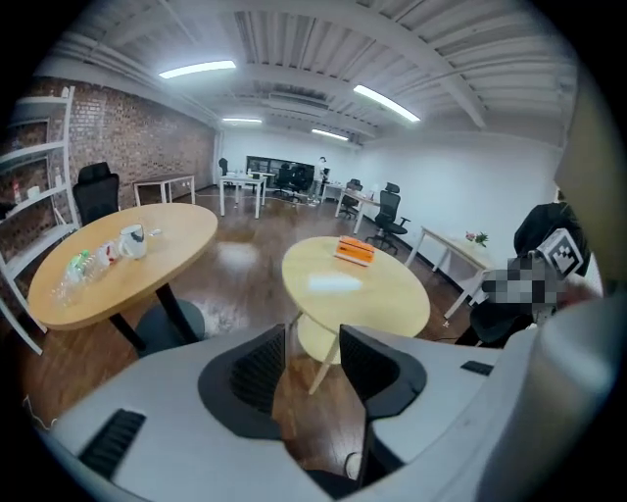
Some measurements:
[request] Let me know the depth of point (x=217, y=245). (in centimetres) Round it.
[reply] 173 cm
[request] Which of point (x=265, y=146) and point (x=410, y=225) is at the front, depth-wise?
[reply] point (x=410, y=225)
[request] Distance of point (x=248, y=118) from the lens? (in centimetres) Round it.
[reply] 395 cm
